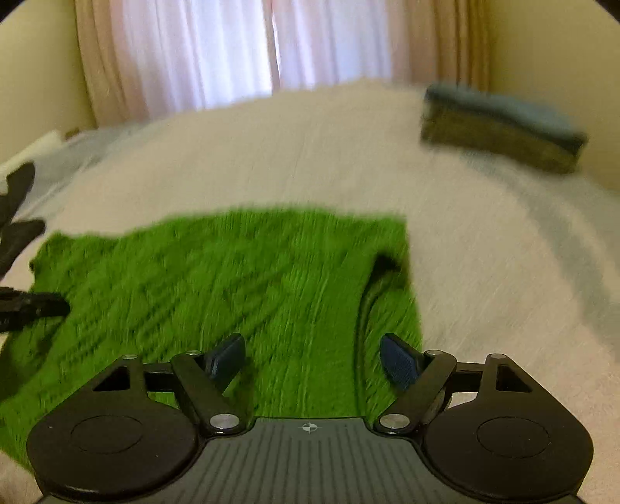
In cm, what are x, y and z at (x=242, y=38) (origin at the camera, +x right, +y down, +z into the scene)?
(-39.5, -129.6, 120.6)

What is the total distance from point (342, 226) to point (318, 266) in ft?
0.14

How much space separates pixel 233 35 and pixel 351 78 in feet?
2.42

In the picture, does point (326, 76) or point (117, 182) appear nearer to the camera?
point (117, 182)

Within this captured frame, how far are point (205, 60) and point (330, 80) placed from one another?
0.74 metres

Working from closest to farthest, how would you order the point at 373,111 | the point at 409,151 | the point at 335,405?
the point at 335,405, the point at 409,151, the point at 373,111

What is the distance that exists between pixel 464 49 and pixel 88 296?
6.559 feet

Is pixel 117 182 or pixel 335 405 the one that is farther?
pixel 117 182

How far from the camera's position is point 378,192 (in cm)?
30.6

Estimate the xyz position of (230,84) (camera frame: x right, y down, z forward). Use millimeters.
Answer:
(-475, -1065, 1373)

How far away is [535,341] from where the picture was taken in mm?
139

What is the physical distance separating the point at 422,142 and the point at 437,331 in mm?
383

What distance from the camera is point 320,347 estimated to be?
0.473 feet

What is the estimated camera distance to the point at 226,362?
4.03 inches

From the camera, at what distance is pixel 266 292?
17.2 cm

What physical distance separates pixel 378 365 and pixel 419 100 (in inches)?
27.39

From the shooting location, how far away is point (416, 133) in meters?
0.46

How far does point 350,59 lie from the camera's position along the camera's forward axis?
4.340 feet

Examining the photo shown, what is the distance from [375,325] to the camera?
0.16 meters

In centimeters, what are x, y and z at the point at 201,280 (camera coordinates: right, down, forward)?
(-7.4, 0.7, 18.2)

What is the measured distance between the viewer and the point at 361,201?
11.51 inches

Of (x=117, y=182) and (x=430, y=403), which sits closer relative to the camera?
(x=430, y=403)

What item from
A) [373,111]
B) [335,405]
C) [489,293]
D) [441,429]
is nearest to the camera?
[441,429]
